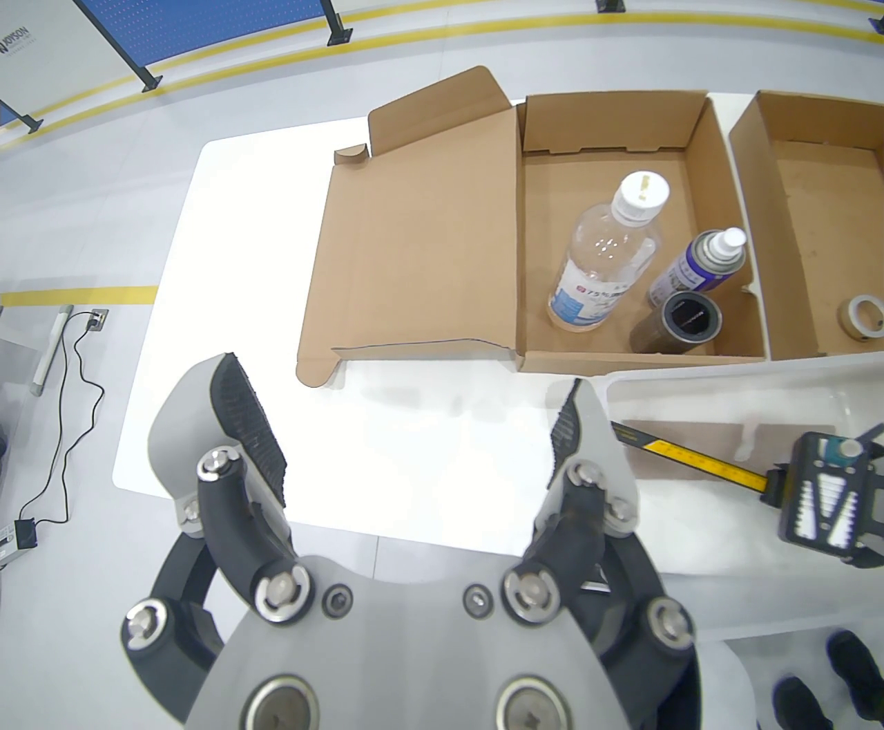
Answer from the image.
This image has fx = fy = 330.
- Ignore everything else; how wide is the bottle seen at (615, 239)?
- Approximately 61mm.
- Measured side to side, is the dark cylinder seen at (686, 320) larger than 20mm? Return a boolean.
- True
- Camera-wise, the dark cylinder seen at (686, 320) or the bottle seen at (615, 239), which is closer?
- The bottle.
